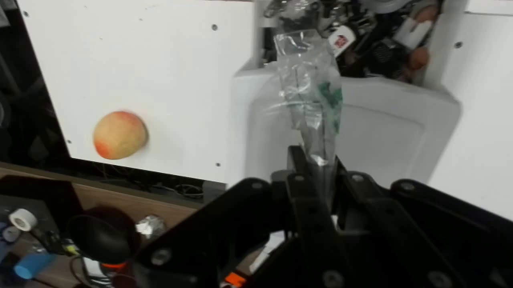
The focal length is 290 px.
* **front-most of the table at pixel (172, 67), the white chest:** white chest
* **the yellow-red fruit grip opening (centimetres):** 8.2
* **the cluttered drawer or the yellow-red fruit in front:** cluttered drawer
